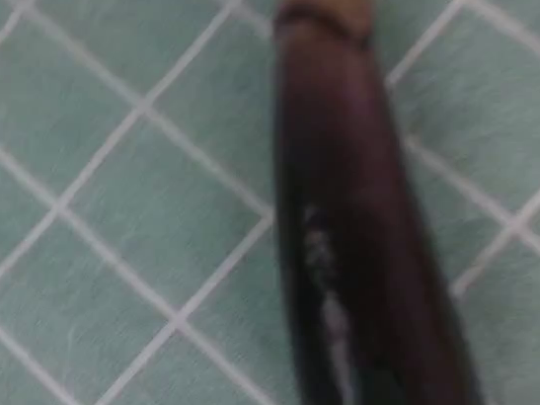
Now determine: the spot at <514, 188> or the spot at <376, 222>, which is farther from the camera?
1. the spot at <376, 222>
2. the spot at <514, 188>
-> 2.
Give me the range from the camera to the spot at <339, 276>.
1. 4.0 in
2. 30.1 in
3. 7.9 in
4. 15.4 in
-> 3.
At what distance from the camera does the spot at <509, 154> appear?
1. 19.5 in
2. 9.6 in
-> 2.
